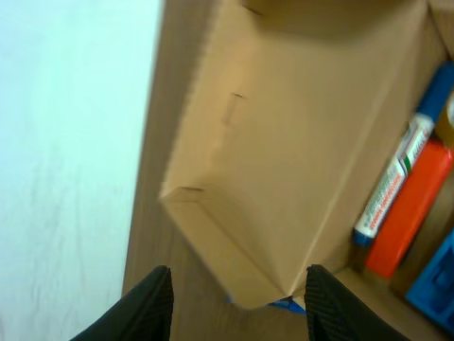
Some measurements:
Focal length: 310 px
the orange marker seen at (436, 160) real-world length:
10.3 centimeters
